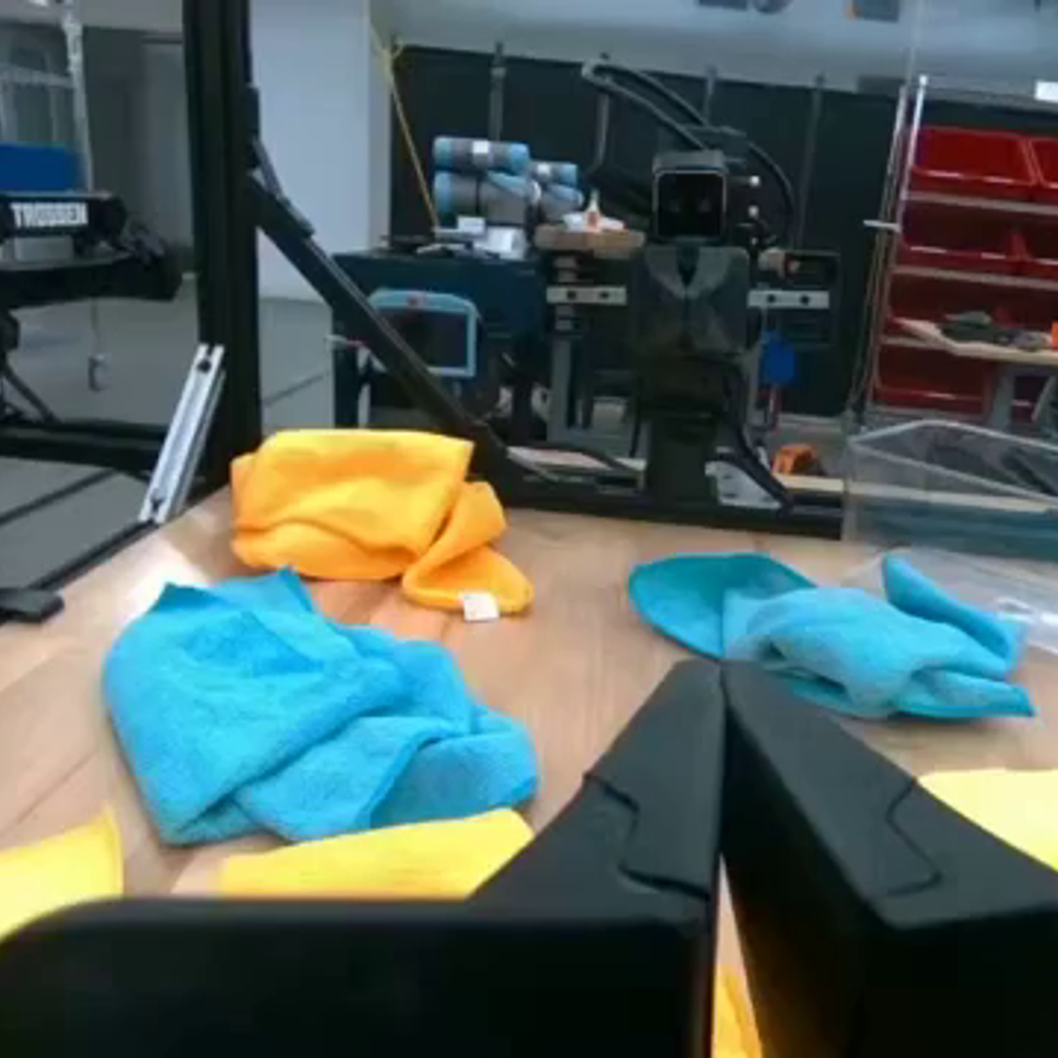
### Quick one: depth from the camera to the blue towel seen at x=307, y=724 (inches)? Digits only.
15.4

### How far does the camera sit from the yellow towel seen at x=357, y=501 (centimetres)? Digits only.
60.9

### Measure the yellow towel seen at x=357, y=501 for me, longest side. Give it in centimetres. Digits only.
17.0

